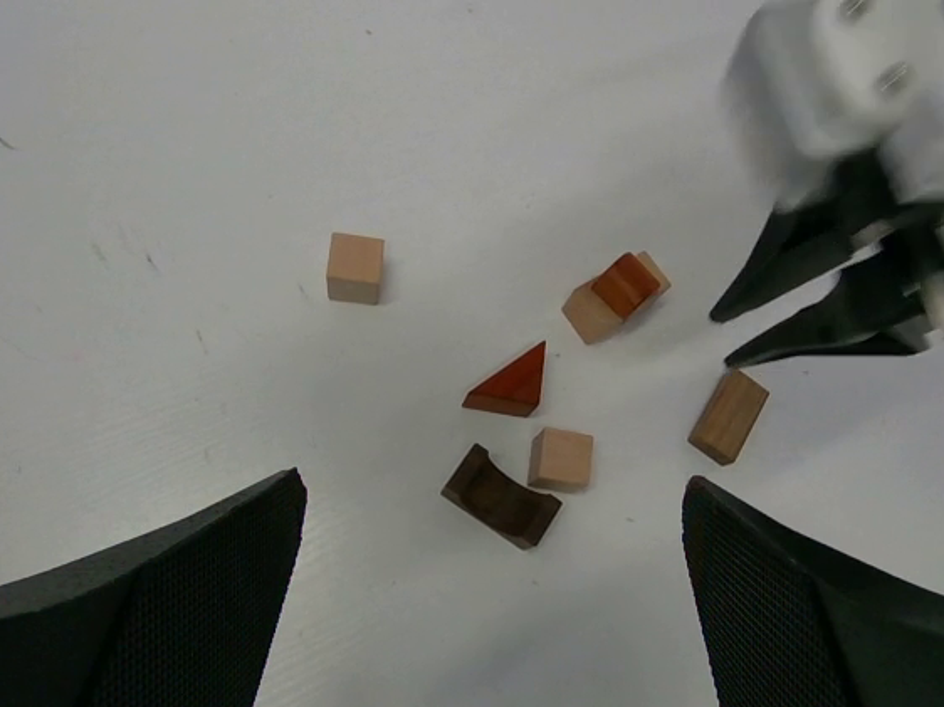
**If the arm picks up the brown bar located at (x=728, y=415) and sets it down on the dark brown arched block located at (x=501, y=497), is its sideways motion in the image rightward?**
No.

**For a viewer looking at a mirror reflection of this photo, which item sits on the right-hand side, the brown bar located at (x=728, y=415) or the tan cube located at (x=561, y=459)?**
The tan cube.

